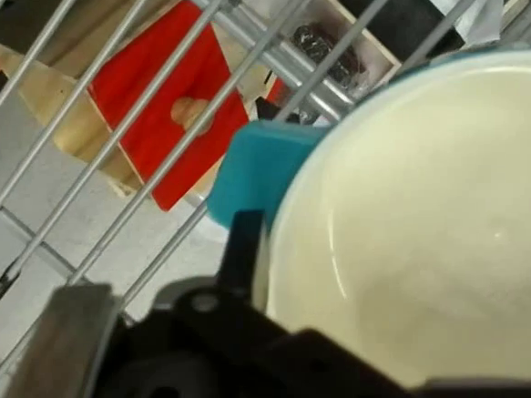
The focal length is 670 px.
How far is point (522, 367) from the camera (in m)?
0.185
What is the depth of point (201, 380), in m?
0.113
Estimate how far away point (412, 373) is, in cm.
18.3
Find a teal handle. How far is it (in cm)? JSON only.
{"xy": [256, 166], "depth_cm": 16.8}
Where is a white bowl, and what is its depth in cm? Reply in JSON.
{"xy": [505, 207], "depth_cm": 18.0}
